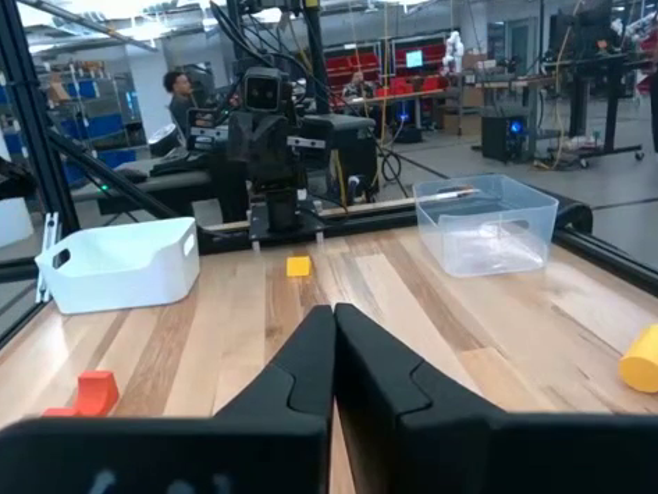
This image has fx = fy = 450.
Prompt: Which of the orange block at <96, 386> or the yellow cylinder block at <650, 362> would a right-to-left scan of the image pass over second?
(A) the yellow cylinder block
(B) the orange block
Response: B

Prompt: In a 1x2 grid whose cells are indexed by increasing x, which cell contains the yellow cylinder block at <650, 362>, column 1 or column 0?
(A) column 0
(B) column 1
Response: B

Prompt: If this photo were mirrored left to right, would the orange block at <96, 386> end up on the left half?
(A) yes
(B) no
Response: B

